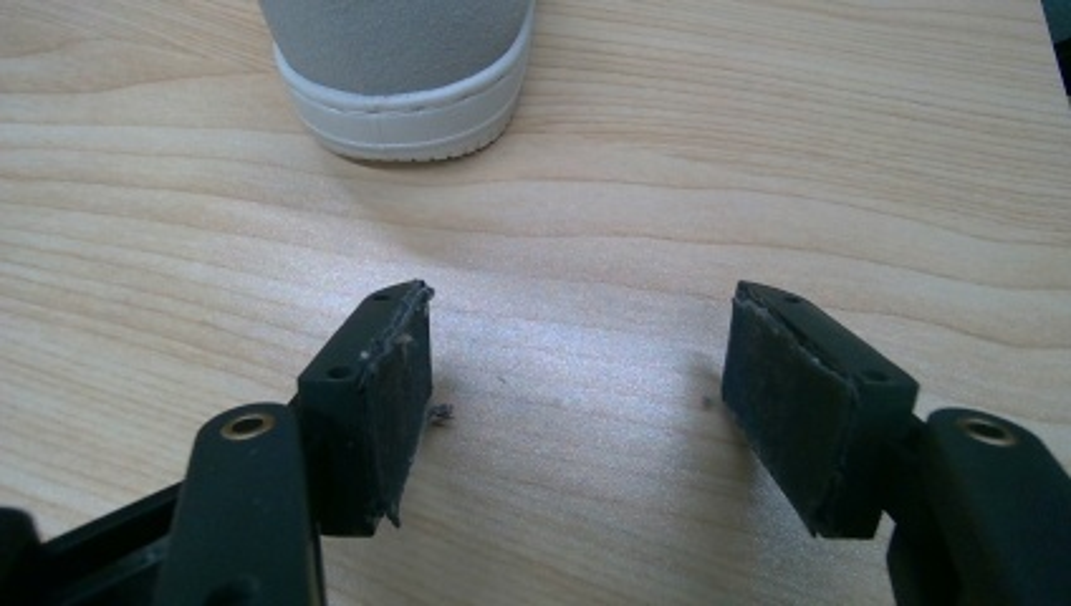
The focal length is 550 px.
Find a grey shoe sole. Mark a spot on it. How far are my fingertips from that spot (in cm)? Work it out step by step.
Where the fingertips would meet: pixel (578, 334), depth ≈ 11.2 cm
Grey shoe sole: pixel (440, 122), depth ≈ 12.0 cm
Forward = object depth - fingertip depth = 12.0 - 11.2 = 0.8 cm
Right of the fingertips ≈ -2.9 cm
Down from the fingertips ≈ -4.6 cm
Straight-line distance = √(forward² + right² + down²) = √(0.8² + (-2.9)² + (-4.6)²) = 5.5 cm
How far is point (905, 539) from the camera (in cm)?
6.1
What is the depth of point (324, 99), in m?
0.116
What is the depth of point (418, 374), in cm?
8.3
